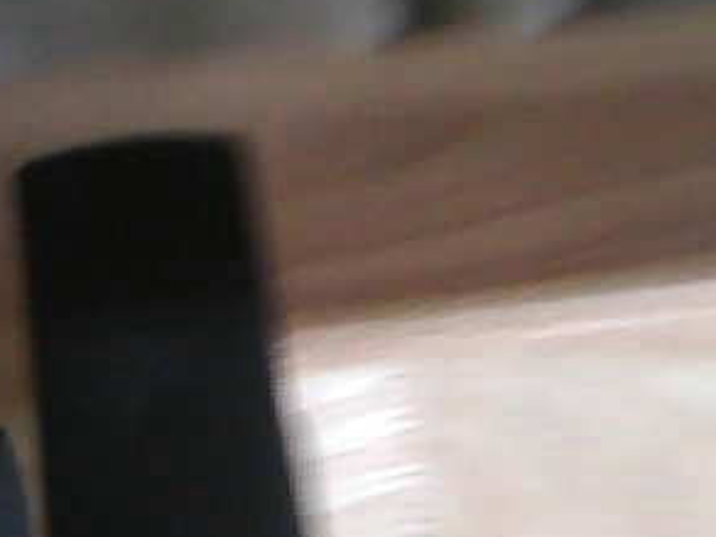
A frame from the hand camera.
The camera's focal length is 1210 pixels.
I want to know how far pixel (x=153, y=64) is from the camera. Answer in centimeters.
I'd say 29.9cm.
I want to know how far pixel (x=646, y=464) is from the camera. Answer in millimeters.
Its depth is about 239mm.
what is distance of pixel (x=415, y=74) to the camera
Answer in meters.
About 0.309m from the camera.
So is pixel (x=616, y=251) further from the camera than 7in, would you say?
yes
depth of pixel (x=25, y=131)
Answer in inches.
About 11.8in.
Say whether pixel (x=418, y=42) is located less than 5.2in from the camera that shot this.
no
